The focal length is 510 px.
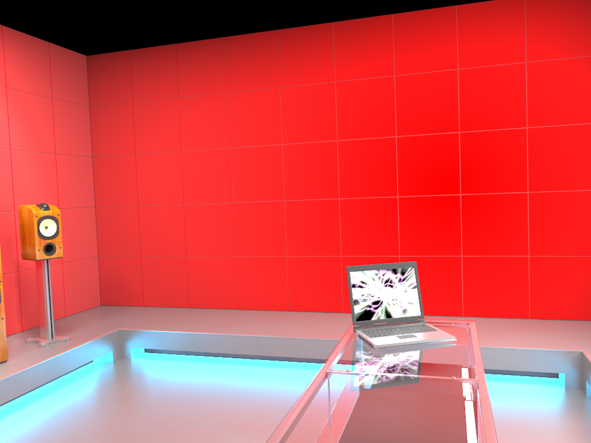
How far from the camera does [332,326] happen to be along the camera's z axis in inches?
159

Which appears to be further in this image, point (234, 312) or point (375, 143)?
point (234, 312)

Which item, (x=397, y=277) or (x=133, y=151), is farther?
(x=133, y=151)

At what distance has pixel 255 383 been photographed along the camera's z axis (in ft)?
11.7

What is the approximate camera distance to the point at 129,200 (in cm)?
503

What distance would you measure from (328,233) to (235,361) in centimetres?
132

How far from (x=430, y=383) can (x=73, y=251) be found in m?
4.10

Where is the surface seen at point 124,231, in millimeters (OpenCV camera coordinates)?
(-1688, 100, 5065)

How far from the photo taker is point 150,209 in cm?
496

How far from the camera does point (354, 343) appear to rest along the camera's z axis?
2.08 metres

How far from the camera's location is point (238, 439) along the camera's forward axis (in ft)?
9.03

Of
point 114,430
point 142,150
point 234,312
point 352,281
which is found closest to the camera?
point 352,281

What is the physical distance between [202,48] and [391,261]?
8.45 ft

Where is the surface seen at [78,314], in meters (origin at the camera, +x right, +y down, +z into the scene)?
(-2.05, 0.87, 4.83)

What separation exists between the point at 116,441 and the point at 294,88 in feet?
10.0

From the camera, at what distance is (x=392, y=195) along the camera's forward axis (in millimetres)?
4285

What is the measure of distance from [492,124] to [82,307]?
404 cm

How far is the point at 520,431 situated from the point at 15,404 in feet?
10.1

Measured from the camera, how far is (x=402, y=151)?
4.24 metres

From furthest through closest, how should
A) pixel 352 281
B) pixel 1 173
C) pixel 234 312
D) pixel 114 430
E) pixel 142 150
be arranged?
1. pixel 142 150
2. pixel 234 312
3. pixel 1 173
4. pixel 114 430
5. pixel 352 281

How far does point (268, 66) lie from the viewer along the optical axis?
453 cm

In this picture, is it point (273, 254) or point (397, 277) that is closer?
point (397, 277)

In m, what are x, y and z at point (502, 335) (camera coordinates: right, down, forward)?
(1.46, 0.81, 3.61)
